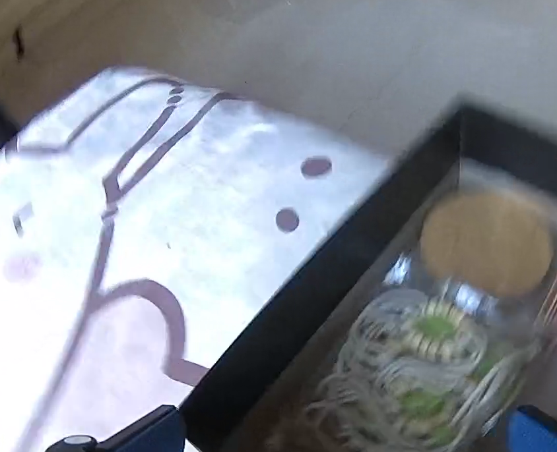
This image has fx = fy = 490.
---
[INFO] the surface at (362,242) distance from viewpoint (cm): 21
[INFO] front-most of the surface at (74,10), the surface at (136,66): surface at (136,66)
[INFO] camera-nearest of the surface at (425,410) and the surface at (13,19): surface at (425,410)
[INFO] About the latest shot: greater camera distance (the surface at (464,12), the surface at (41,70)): surface at (41,70)
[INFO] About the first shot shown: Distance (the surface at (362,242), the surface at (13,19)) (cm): 124
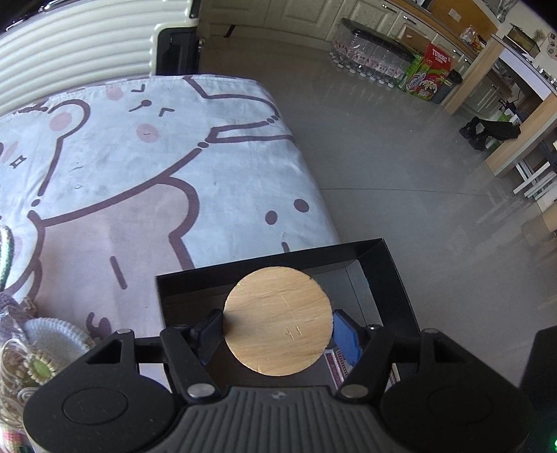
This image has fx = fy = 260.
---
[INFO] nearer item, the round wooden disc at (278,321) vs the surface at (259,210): round wooden disc at (278,321)
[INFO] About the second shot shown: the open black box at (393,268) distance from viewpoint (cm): 22
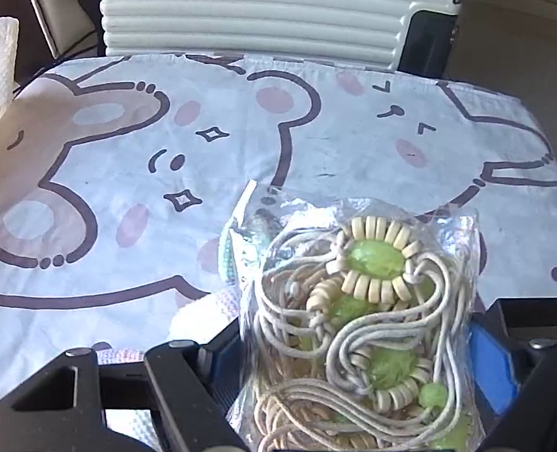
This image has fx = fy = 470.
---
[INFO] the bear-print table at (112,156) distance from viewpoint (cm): 48
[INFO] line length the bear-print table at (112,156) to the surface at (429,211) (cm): 33
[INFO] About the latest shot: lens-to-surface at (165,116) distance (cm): 53
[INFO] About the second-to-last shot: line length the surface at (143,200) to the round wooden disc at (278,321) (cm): 20
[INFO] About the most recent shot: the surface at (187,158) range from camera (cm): 48
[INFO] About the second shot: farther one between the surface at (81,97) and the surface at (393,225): surface at (393,225)
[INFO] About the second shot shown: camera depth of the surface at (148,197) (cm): 25
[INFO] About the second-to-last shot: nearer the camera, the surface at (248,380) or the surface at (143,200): surface at (248,380)
